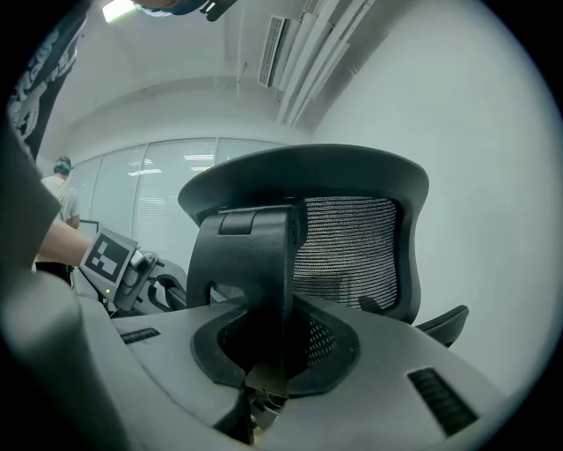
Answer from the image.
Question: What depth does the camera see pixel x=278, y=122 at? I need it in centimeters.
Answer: 172.3 cm.

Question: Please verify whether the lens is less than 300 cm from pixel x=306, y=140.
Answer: Yes.

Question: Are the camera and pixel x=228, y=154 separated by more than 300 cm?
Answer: No.

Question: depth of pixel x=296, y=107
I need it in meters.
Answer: 1.429 m.

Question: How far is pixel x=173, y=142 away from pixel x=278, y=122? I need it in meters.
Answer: 1.537 m.

